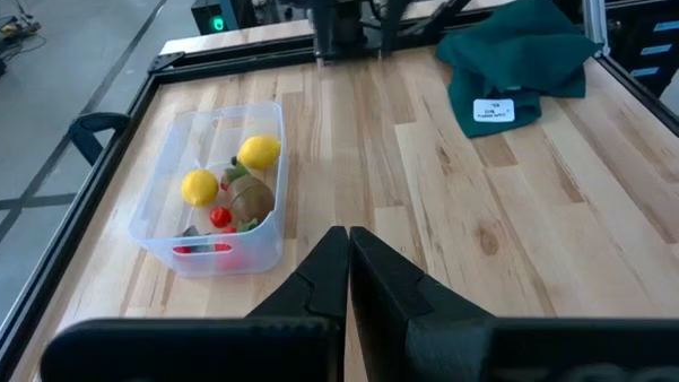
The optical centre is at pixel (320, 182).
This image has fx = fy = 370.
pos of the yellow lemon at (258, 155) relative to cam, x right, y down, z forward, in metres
(-0.075, -0.032, 0.443)
